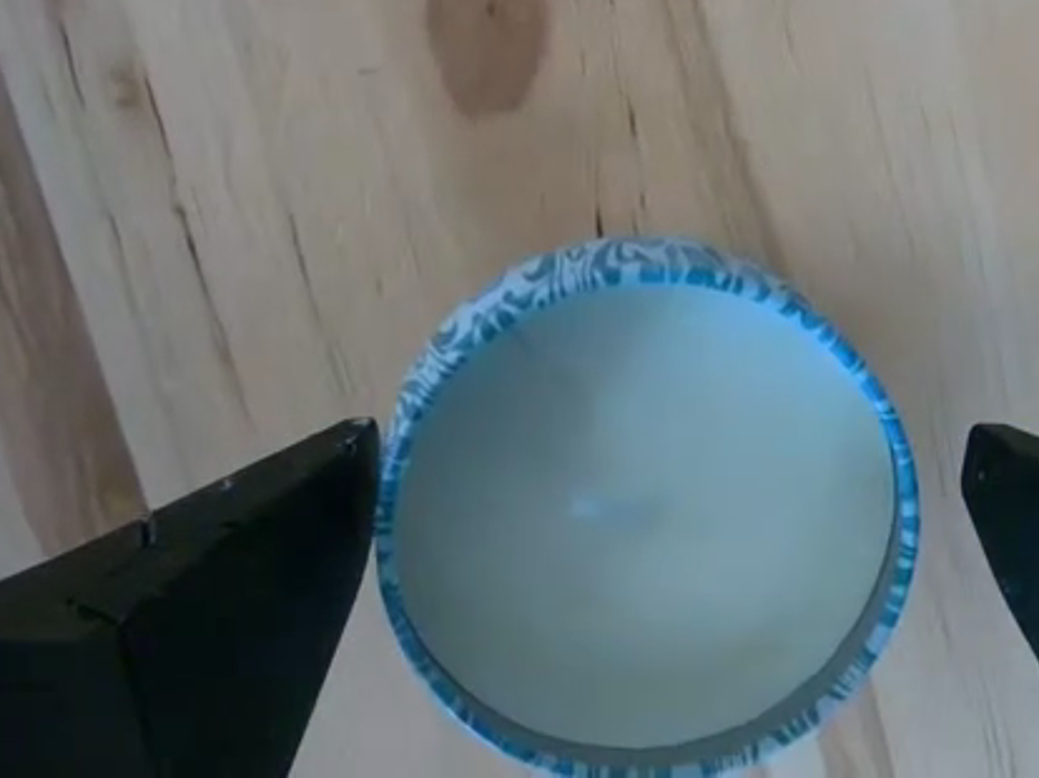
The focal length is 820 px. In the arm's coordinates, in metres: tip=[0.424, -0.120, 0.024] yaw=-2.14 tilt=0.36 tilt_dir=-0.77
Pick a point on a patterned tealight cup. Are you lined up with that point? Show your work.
Patterned tealight cup: at (651, 515)
Spot straight below the gripper: (677, 475)
Gap right in the image ≈ -0.006 m
Gap up in the image ≈ -0.002 m
Image right, in the arm's axes = (cos(yaw), sin(yaw)) = (cos(-2.14), sin(-2.14)) = (-0.539, -0.842)
Image up, in the arm's axes = (-sin(yaw), cos(yaw)) = (0.842, -0.539)
Move = gap right × image right + gap up × image up = -0.006 × (-0.539, -0.842) + (-0.002) × (0.842, -0.539) = (0.002, 0.006) m
New position = tip + move = (0.424, -0.120) + (0.002, 0.006) = (0.426, -0.114) m
Distance to move = √(0.002² + 0.006²) = 0.006 m
Lined up (within 0.02 m)? 0.006 < 0.02, so yes
